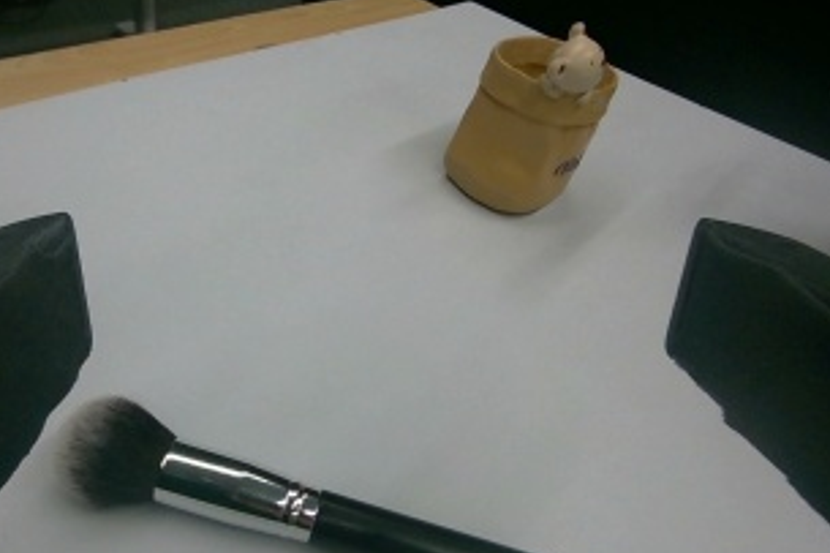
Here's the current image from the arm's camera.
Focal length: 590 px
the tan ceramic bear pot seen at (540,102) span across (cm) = 6.5
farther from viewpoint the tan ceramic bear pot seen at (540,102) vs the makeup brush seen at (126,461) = tan ceramic bear pot
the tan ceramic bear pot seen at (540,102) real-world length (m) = 0.102
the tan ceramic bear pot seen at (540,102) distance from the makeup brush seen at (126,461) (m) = 0.250
